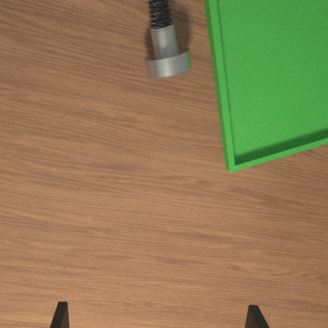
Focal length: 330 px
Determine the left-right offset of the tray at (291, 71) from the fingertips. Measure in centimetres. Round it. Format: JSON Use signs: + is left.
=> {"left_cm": -14}
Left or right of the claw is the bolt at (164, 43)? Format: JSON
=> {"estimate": "right"}
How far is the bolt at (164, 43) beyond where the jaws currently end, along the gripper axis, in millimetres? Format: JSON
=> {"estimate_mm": 177}
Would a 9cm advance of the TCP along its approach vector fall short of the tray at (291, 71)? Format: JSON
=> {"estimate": true}
